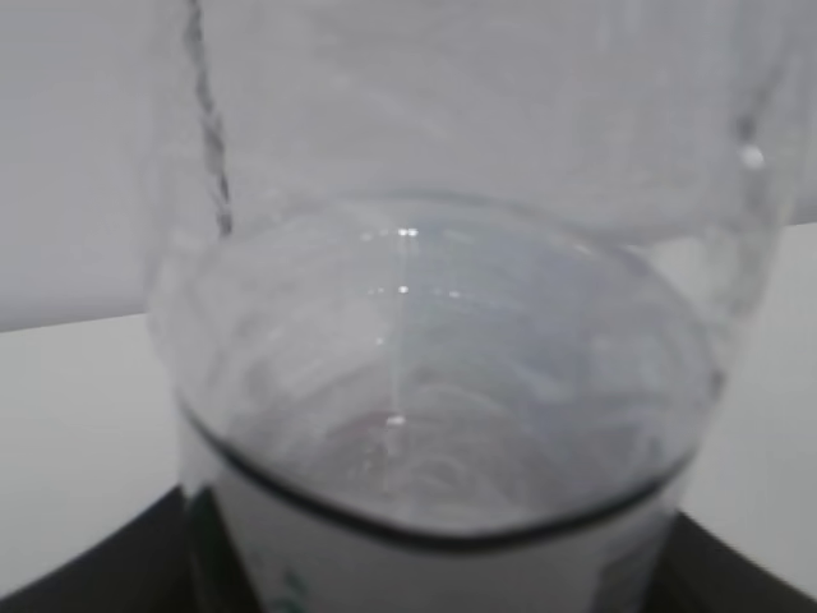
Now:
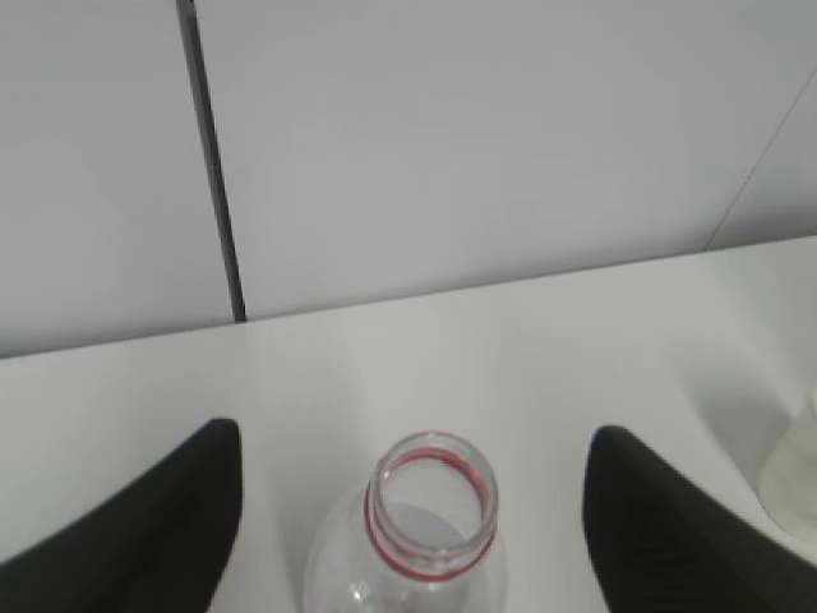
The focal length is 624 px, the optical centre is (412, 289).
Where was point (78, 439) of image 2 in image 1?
out of view
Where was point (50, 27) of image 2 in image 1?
out of view
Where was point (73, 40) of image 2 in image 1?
out of view
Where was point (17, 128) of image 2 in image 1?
out of view
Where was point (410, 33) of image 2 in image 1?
out of view
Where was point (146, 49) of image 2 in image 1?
out of view
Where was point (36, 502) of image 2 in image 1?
out of view
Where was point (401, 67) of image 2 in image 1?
out of view
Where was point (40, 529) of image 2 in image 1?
out of view
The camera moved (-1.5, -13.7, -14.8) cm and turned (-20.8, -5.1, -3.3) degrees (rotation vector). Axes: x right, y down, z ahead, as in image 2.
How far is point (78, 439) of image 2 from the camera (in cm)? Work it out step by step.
Same point in image 1: out of view, so can't triangulate
Depth by eye ≈ 38.0 cm
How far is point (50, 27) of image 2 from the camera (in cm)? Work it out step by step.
Same point in image 1: out of view, so can't triangulate
Depth by eye ≈ 27.5 cm
